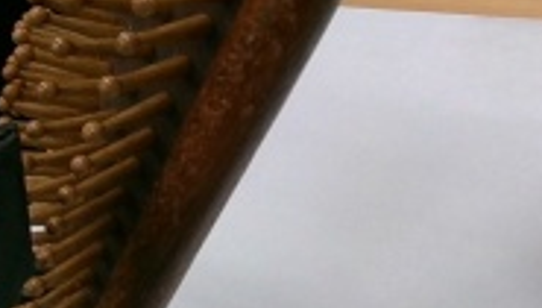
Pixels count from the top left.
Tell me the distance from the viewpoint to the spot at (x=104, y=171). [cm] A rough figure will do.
It's about 11cm away.

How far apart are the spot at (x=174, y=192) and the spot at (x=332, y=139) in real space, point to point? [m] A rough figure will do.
Close to 0.33m.

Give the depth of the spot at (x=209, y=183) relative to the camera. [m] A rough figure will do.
I'd estimate 0.10m.

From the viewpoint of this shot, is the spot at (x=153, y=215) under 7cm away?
No

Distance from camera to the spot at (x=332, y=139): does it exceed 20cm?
Yes

